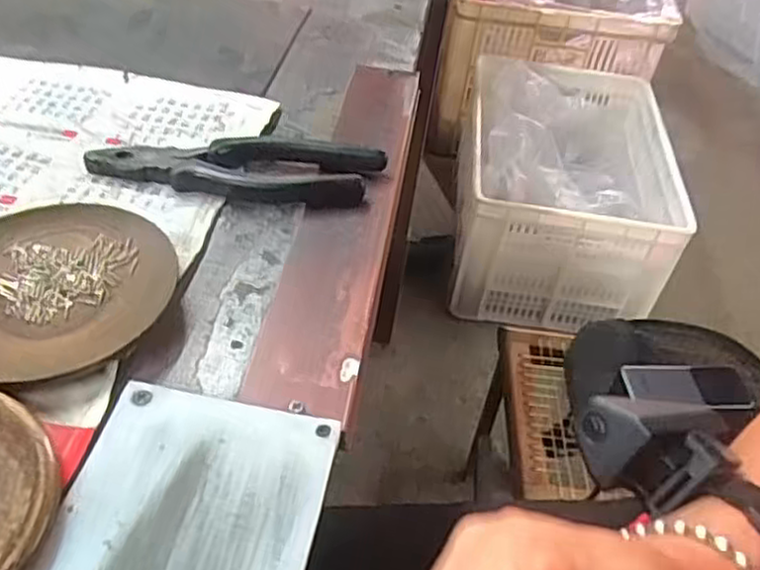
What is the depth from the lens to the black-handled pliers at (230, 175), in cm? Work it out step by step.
Opposite edges: (83, 154), (362, 179)
Physical size parallel to the image plane ≈ 16.5 cm
Size in the image = √((362 - 83)² + (179 - 154)²) = 280 px
Focal length ≈ 730 px
Depth = focal length · physical size / size in the image = 730 · 16.5 / 280 = 43.0 cm
